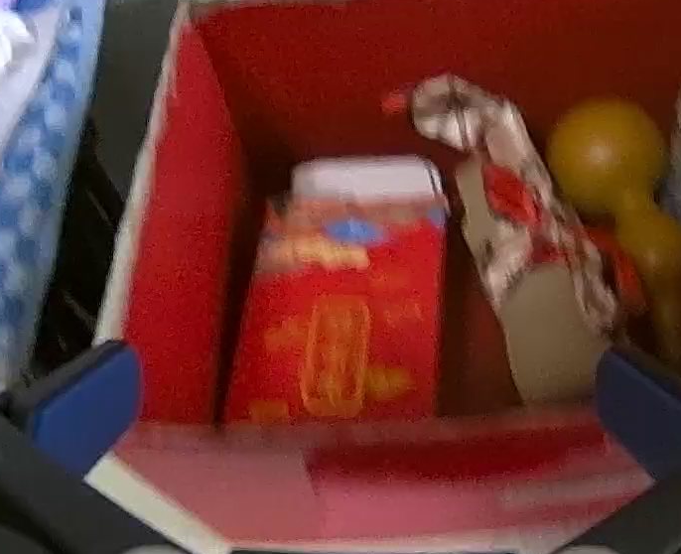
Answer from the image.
### Locate the blue checked cloth and estimate the distance from the camera (millimetres).
35,127, 482 millimeters

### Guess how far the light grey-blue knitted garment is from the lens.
I'd need a view that shows the light grey-blue knitted garment, and this one doesn't.

### What is the Euclidean distance between point 46,305 and the red carton seen at 342,296?
About 251 millimeters apart.

### What's the depth of point 397,288 in this frame?
The depth is 297 millimeters.

### Where in the image do you see a yellow gourd-shaped toy, and how far from the camera (in millimetres)?
620,177, 311 millimeters

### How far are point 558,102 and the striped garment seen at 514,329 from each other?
I can't find the striped garment in this picture.

